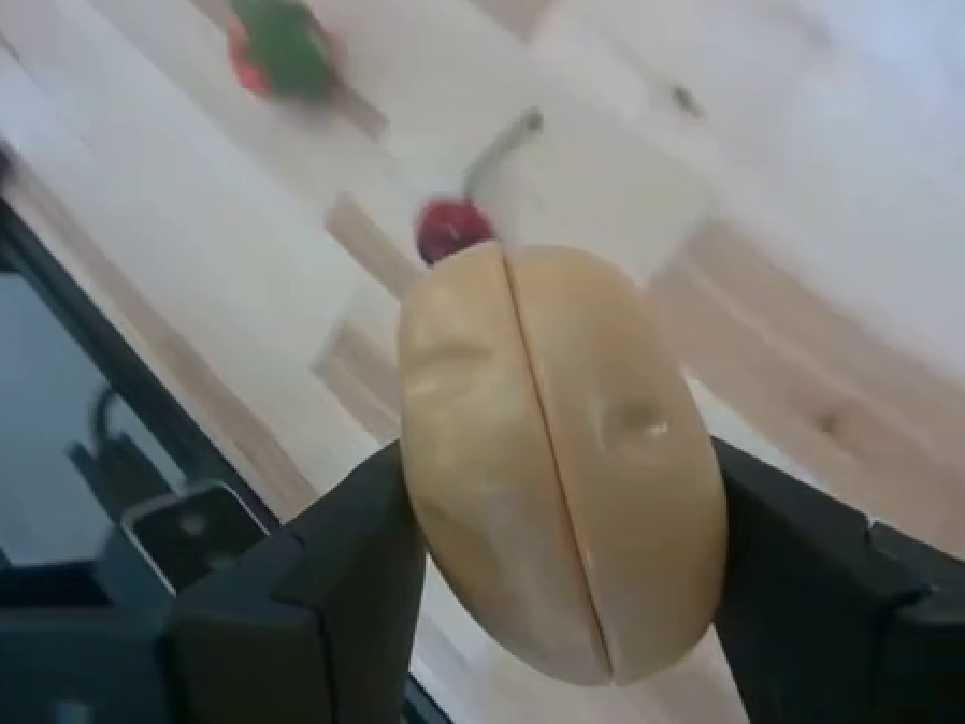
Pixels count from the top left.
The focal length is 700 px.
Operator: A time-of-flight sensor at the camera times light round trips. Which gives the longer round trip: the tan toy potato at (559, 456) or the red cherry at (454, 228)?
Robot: The red cherry
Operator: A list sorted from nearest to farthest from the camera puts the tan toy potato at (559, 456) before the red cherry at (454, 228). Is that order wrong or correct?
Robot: Correct
